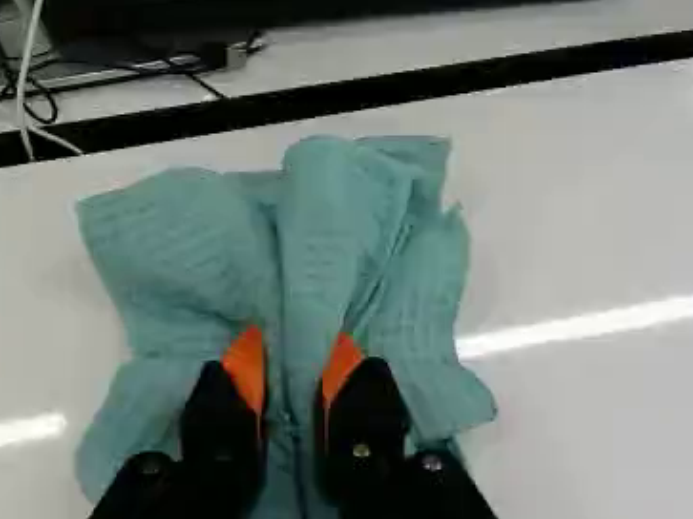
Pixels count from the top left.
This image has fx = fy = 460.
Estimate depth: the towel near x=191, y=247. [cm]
roughly 18.4 cm
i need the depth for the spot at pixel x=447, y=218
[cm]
roughly 22.9 cm
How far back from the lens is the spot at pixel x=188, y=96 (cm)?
roughly 30.1 cm
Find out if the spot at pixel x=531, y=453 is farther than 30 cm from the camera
no
